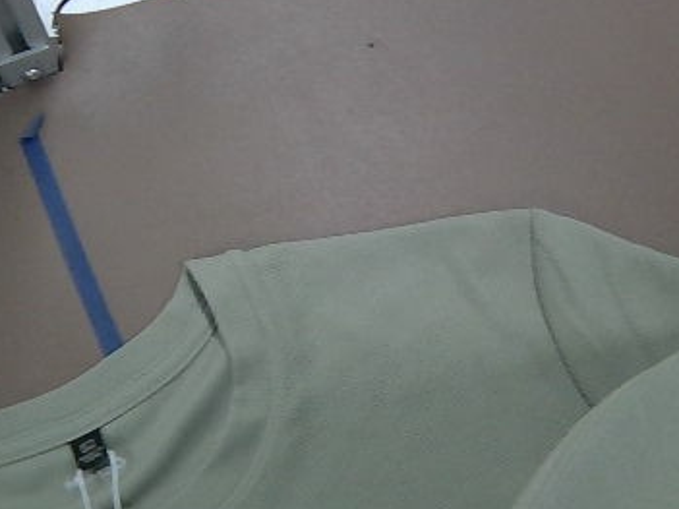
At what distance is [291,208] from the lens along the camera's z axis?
44.9 cm

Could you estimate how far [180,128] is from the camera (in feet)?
1.522

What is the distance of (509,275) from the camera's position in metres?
0.433

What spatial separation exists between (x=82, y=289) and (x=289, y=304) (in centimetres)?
9.9

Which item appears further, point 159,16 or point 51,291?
point 159,16

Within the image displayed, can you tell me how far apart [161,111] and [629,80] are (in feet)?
0.827

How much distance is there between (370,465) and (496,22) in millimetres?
254

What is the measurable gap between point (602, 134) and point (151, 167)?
23.5 cm

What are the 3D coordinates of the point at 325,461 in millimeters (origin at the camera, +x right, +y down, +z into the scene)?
(-6, 92, 399)

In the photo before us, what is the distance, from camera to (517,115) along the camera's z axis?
0.472m

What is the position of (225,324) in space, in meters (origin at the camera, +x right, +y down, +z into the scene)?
(-0.053, 0.032, 0.416)

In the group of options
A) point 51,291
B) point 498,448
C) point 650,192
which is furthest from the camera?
point 650,192

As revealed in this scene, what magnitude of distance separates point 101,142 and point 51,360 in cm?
11.5

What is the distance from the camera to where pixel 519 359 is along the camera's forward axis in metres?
0.417

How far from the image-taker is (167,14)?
1.611 ft

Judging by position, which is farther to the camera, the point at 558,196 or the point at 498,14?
the point at 498,14

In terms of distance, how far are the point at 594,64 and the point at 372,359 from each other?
20.8 centimetres

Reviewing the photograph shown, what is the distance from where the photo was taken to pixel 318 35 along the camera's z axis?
0.489 m

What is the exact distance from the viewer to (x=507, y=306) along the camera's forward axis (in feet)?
1.404

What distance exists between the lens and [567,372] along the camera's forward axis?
414 mm

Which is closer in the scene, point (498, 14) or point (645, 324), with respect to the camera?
point (645, 324)

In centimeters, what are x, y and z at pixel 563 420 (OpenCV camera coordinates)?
(10.2, 7.6, 40.6)

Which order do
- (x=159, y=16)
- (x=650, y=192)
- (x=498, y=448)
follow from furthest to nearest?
(x=159, y=16) → (x=650, y=192) → (x=498, y=448)
